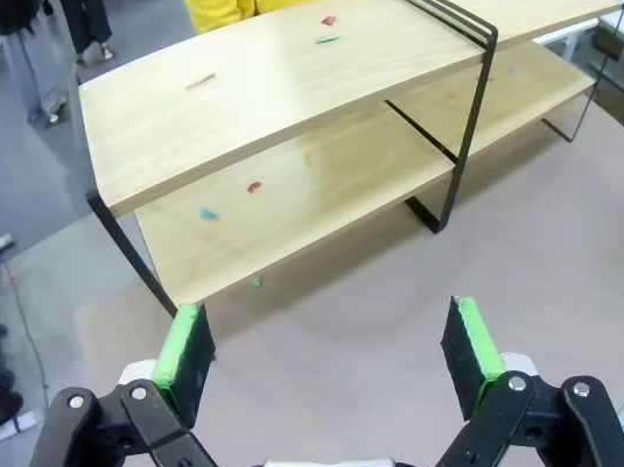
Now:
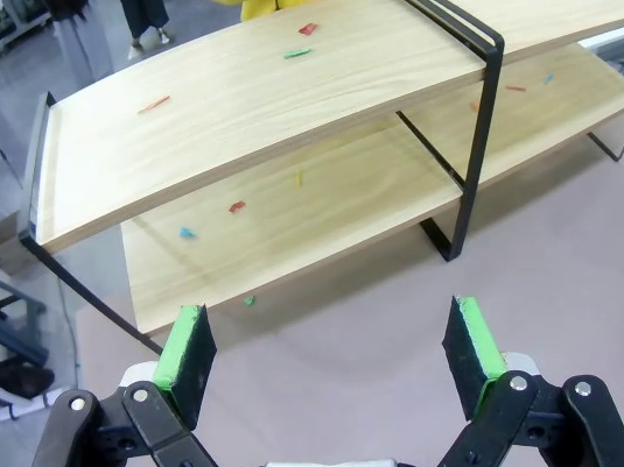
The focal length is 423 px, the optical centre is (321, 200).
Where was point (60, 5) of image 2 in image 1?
[9, 18]
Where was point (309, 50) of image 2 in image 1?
[337, 37]
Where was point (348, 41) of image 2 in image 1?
[367, 31]
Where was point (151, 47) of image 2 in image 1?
[92, 62]
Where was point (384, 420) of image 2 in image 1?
[403, 378]
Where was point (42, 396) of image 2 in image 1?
[13, 421]
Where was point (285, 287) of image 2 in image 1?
[290, 267]
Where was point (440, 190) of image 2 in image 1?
[435, 164]
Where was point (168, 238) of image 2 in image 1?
[189, 219]
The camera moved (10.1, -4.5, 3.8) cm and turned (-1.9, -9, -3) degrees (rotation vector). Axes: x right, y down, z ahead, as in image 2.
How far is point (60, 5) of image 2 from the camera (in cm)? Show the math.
Match in image 1: (9, 18)
Lens distortion: too large to triangulate
Depth by eye ≈ 185.5 cm
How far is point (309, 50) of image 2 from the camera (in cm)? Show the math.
Match in image 1: (337, 37)
Lens distortion: too large to triangulate
Depth by eye ≈ 36.9 cm
